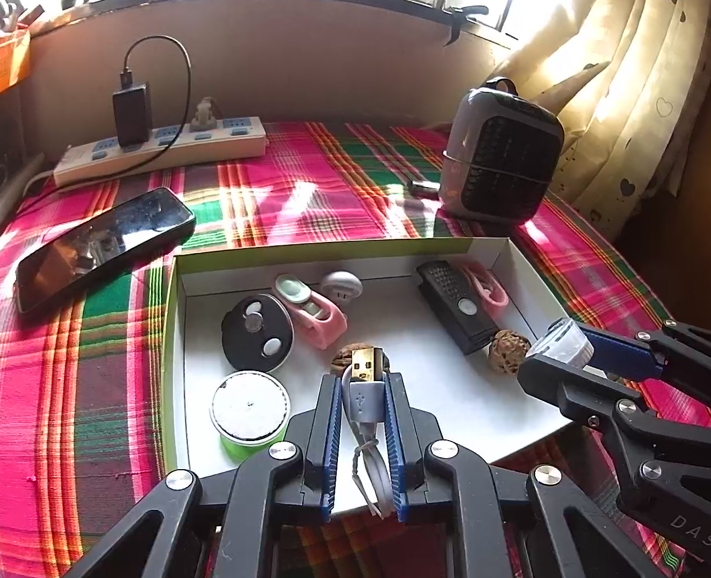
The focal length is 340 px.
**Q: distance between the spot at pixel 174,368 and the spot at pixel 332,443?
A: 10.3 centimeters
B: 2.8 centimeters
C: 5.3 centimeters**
A: 10.3 centimeters

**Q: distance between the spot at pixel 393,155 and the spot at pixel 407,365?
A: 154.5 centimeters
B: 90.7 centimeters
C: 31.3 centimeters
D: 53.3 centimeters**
C: 31.3 centimeters

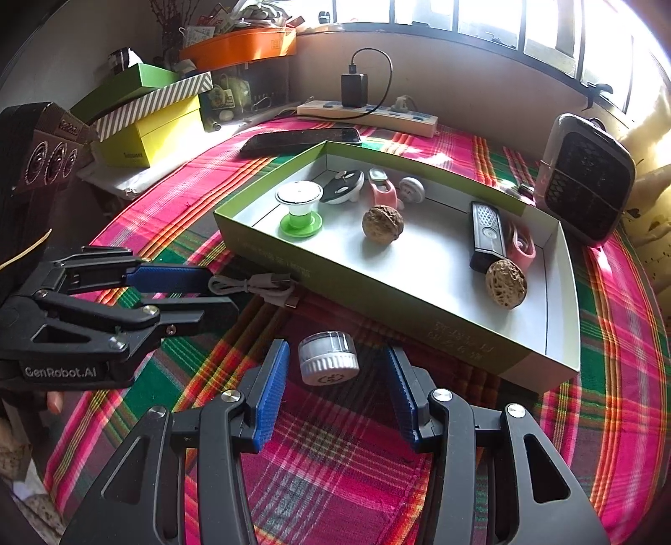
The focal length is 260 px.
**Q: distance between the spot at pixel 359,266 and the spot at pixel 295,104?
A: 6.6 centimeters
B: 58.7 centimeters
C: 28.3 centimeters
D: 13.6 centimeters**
B: 58.7 centimeters

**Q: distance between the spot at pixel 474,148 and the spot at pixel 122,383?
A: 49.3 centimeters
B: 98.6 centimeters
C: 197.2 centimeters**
A: 49.3 centimeters

